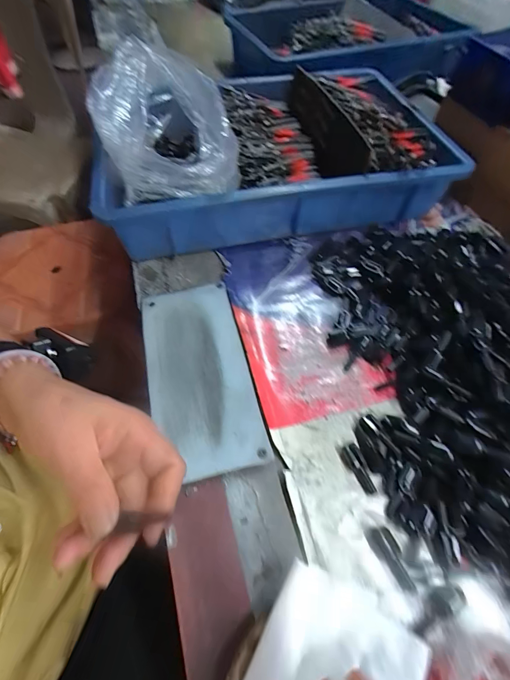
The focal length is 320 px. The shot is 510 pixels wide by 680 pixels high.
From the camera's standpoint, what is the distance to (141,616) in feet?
1.159

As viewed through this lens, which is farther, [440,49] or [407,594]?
[440,49]

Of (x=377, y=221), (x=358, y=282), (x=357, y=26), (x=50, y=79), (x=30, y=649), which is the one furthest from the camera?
(x=50, y=79)

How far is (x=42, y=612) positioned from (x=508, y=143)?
2.192 ft

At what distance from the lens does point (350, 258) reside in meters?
0.392

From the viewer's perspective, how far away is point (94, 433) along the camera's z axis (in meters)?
0.205

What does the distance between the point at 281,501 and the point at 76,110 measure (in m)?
1.354

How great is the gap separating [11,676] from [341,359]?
1.157 ft

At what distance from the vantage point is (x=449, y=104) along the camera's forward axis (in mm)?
463

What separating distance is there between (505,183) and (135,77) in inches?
19.16

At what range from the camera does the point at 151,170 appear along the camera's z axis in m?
0.324

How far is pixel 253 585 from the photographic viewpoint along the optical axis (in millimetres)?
232

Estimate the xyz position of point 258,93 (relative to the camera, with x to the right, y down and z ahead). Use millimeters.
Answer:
(5, -378, 497)

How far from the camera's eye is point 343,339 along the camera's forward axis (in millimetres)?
335

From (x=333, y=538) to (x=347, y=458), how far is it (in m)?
0.061

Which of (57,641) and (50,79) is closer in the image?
(57,641)

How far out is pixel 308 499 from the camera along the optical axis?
10.19 inches

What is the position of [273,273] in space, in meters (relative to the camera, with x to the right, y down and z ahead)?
(0.022, -0.080, 0.390)

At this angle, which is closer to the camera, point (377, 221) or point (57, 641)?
point (57, 641)

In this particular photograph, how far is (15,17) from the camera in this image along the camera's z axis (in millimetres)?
888

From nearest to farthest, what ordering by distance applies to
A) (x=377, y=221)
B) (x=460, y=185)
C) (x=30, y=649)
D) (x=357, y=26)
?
(x=30, y=649) → (x=377, y=221) → (x=460, y=185) → (x=357, y=26)

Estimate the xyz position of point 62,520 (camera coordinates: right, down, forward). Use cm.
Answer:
(-16.7, 15.7, 28.2)

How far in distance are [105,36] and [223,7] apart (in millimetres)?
428
